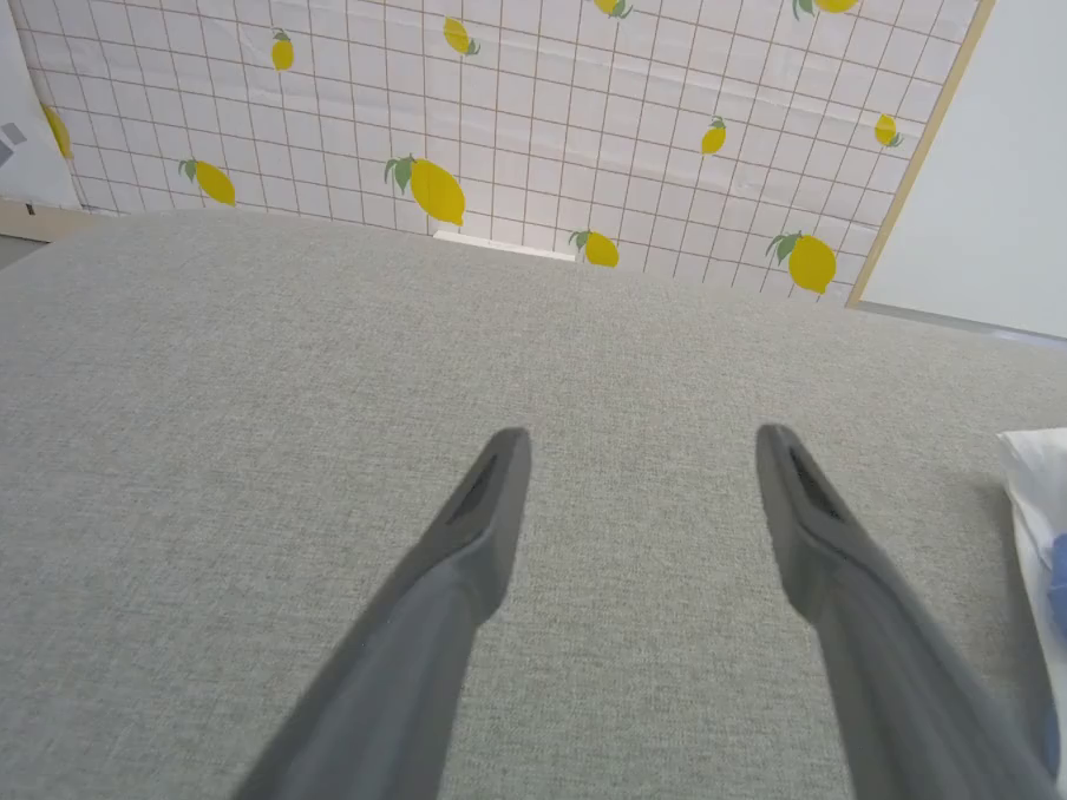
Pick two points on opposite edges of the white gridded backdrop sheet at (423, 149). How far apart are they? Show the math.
Physical span ~ 125.8 cm
Edges: (73, 149), (914, 149)
Span in the image = 914 - 73 = 841 px
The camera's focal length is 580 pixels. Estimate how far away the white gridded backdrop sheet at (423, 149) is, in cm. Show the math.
Depth = focal length * physical span / span in the image = 580 * 125.8 / 841 = 86.8 cm
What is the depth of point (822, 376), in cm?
34.0
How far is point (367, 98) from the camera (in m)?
0.805
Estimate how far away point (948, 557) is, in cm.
24.0
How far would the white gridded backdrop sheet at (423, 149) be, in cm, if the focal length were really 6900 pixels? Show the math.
Depth = focal length * physical span / span in the image = 6900 * 125.8 / 841 = 1032.1 cm
